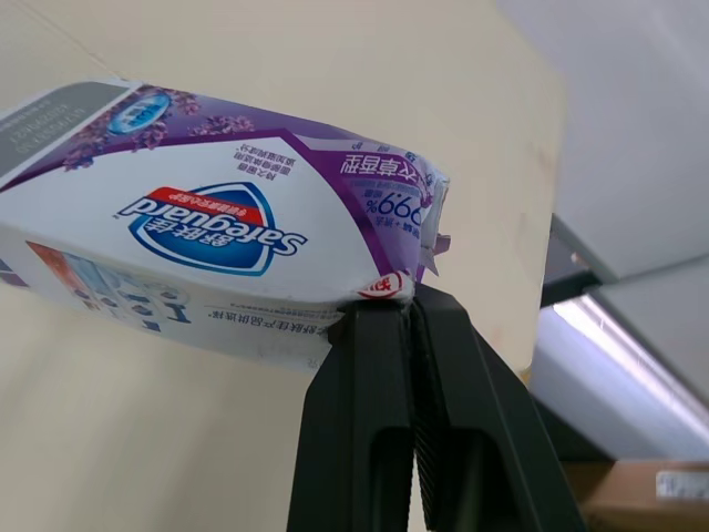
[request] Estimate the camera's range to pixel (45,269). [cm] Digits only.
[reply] 11.0
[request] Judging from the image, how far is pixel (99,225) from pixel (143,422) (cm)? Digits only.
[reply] 10.4
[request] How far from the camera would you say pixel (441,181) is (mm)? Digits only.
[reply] 118
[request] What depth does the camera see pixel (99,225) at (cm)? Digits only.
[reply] 9.8
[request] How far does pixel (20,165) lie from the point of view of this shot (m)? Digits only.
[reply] 0.111
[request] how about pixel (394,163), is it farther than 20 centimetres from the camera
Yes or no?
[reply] No
